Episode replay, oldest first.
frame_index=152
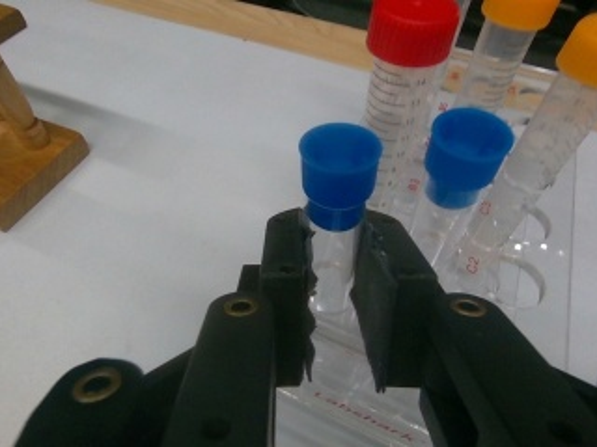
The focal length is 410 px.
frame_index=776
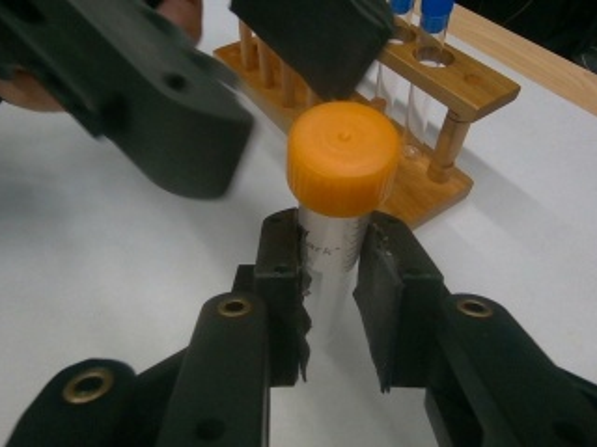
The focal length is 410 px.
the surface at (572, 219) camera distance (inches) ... 11
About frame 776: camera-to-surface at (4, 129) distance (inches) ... 12
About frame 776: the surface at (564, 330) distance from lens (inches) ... 9
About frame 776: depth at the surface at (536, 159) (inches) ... 12
